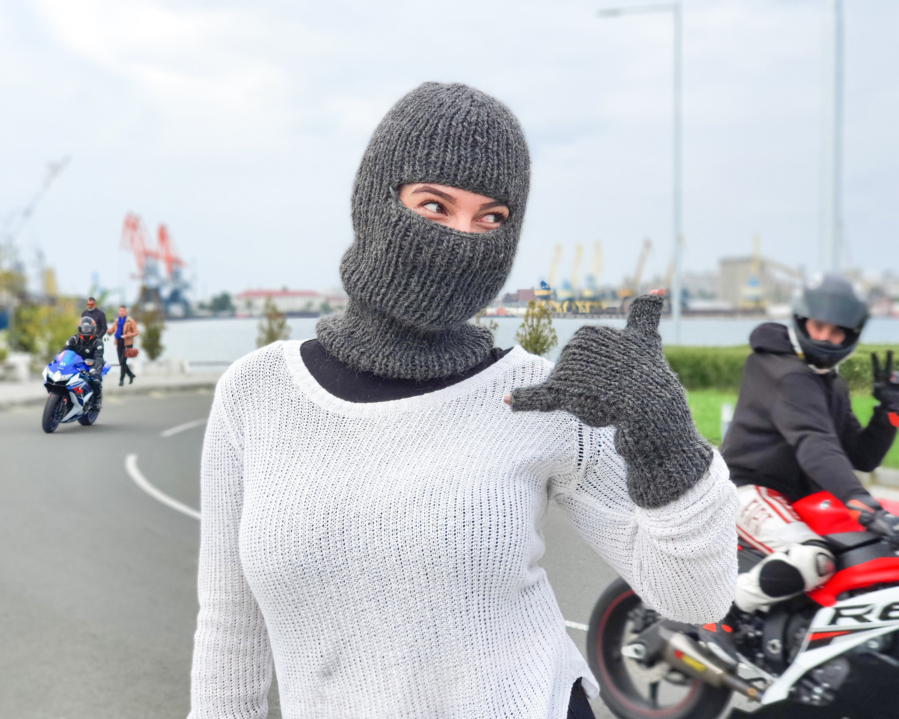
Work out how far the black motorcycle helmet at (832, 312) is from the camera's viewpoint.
The black motorcycle helmet at (832, 312) sits about 122.2 in away.
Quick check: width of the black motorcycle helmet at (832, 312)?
That'd be about 9.2 in.
